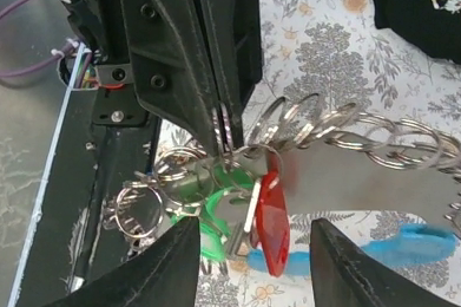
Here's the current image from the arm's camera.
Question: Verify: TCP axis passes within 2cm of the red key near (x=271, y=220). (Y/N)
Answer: Y

